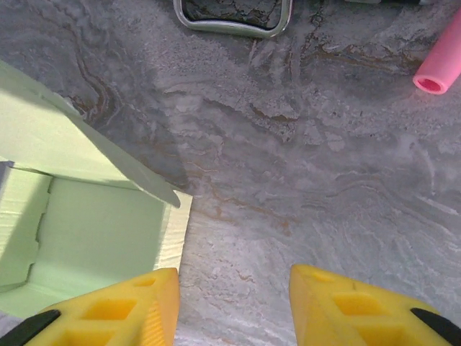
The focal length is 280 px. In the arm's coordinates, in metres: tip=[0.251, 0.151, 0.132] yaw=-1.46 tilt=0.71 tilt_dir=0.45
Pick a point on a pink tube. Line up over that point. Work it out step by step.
Pink tube: pixel (439, 66)
Going straight down, the gripper lands at: (278, 255)
Error right in the picture: about 0.112 m
Error up in the picture: about 0.117 m
Picture right, in the arm's axes = (cos(yaw), sin(yaw)) = (cos(-1.46), sin(-1.46)) = (0.111, -0.994)
Picture up, in the arm's axes = (-sin(yaw), cos(yaw)) = (0.994, 0.111)
Move = error right * picture right + error up * picture up = 0.112 * (0.111, -0.994) + 0.117 * (0.994, 0.111) = (0.129, -0.098) m
New position = tip + move = (0.251, 0.151) + (0.129, -0.098) = (0.380, 0.053) m
Length of the move = sqrt(0.129^2 + (-0.098)^2) = 0.162 m
Already lined up (within 0.02 m)? 0.162 >= 0.02, so no
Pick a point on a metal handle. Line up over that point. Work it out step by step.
Metal handle: pixel (232, 23)
Going straight down, the gripper lands at: (278, 255)
Error right in the picture: about -0.025 m
Error up in the picture: about 0.187 m
Picture right, in the arm's axes = (cos(yaw), sin(yaw)) = (cos(-1.46), sin(-1.46)) = (0.111, -0.994)
Picture up, in the arm's axes = (-sin(yaw), cos(yaw)) = (0.994, 0.111)
Move = error right * picture right + error up * picture up = -0.025 * (0.111, -0.994) + 0.187 * (0.994, 0.111) = (0.183, 0.046) m
New position = tip + move = (0.251, 0.151) + (0.183, 0.046) = (0.434, 0.197) m
Length of the move = sqrt(0.183^2 + 0.046^2) = 0.189 m
Already lined up (within 0.02 m)? 0.189 >= 0.02, so no
